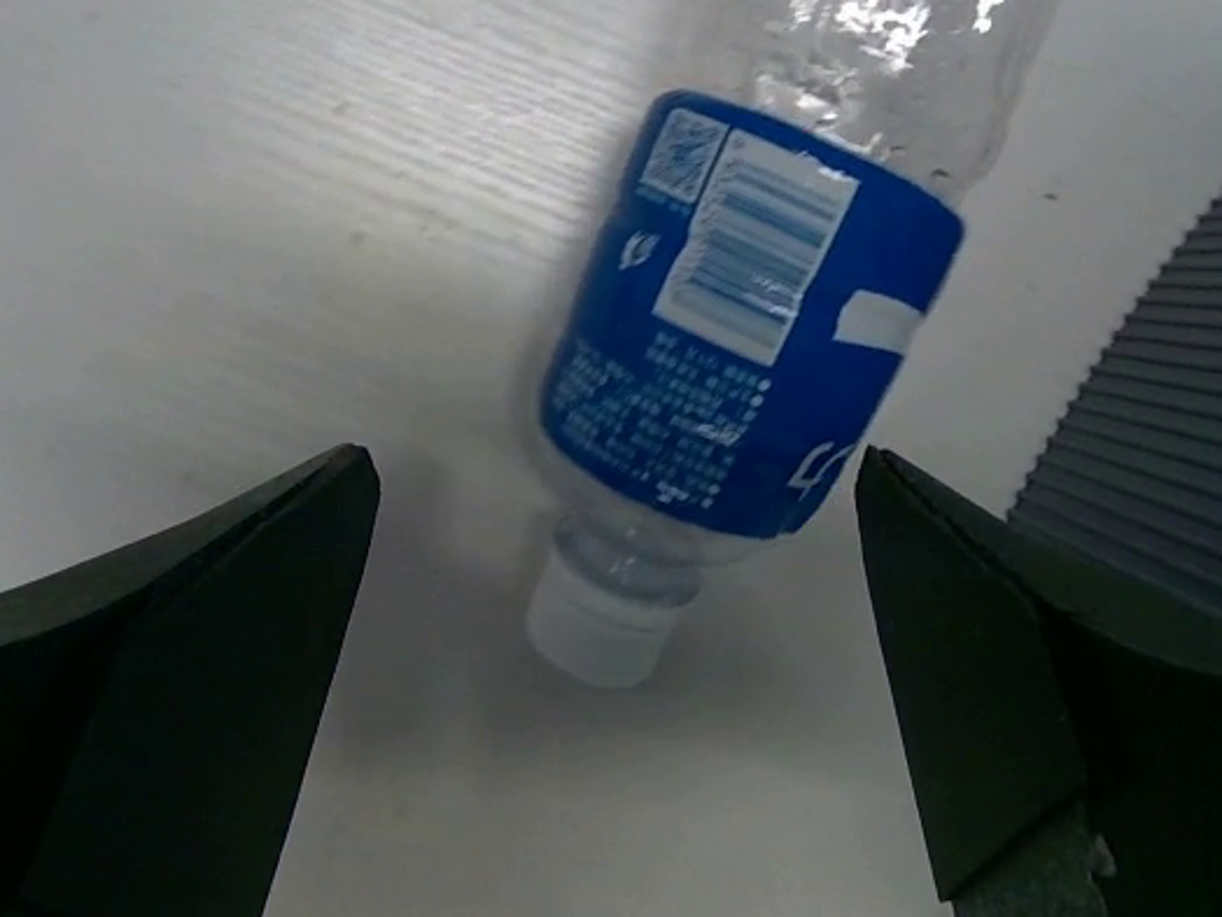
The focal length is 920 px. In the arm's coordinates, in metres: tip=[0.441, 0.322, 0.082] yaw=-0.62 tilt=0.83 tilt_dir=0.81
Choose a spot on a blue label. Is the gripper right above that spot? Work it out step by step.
Blue label: at (747, 360)
Spot straight below the gripper: (608, 462)
Offset right in the image ≈ 0.022 m
Offset up in the image ≈ 0.018 m
Image right, in the arm's axes = (cos(yaw), sin(yaw)) = (cos(-0.62), sin(-0.62)) = (0.814, -0.581)
Image up, in the arm's axes = (-sin(yaw), cos(yaw)) = (0.581, 0.814)
Move = offset right * image right + offset up * image up = 0.022 * (0.814, -0.581) + 0.018 * (0.581, 0.814) = (0.028, 0.002) m
Target = tip + move = (0.441, 0.322) + (0.028, 0.002) = (0.469, 0.324) m
Distance to move = sqrt(0.028^2 + 0.002^2) = 0.028 m
Lined up (within 0.02 m)? 0.028 >= 0.02, so no
